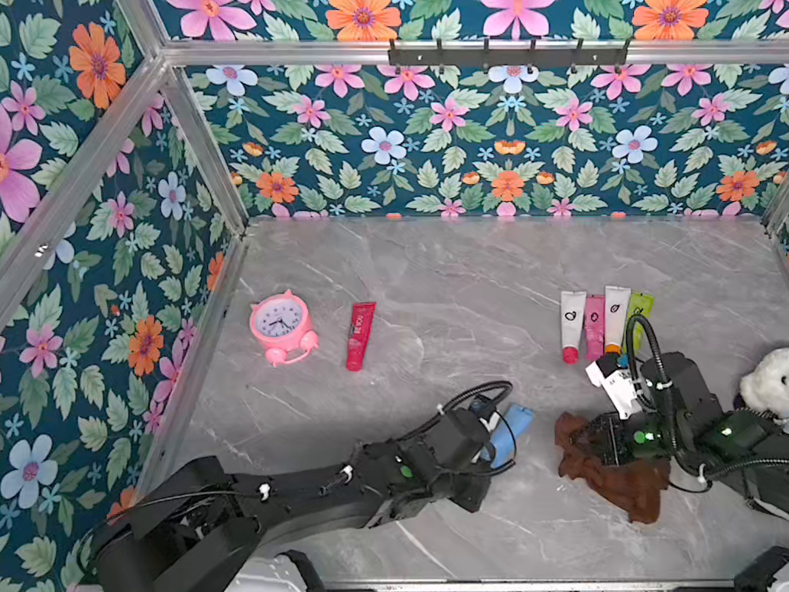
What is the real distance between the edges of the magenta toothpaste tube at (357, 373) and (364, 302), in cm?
13.9
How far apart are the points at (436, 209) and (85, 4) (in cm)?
68.6
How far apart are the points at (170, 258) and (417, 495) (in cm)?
68.9
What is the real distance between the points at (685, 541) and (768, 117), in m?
0.774
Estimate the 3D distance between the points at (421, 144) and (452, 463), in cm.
65.4
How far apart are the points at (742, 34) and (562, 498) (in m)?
0.811
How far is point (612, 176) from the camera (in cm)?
117.4
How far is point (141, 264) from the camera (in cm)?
93.5
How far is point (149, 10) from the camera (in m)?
0.894
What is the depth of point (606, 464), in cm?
71.6
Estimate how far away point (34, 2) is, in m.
0.709
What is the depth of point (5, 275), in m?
0.631
